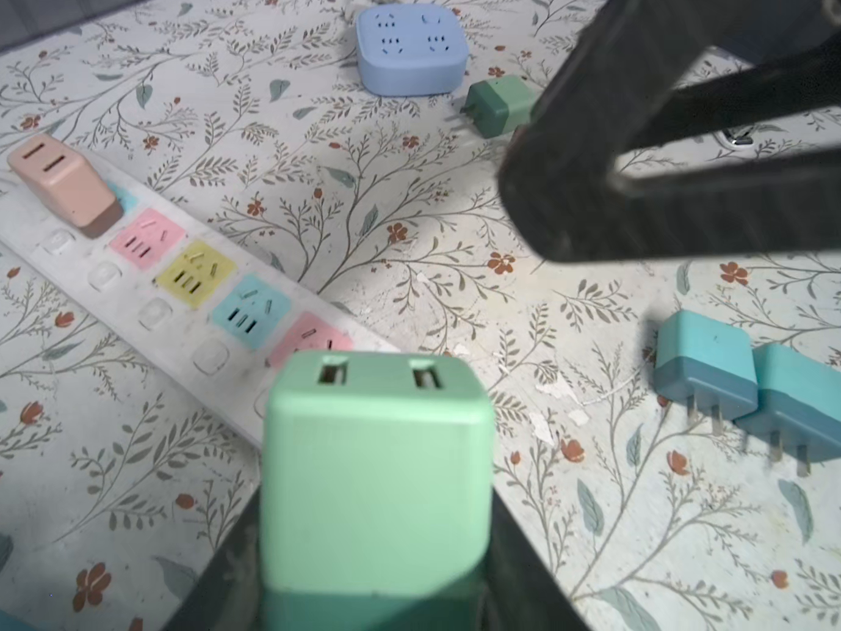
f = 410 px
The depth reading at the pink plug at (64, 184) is 9 inches.
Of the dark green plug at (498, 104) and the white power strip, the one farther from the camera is the dark green plug.
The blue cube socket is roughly 4 inches across.
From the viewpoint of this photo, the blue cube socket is 14 inches away.
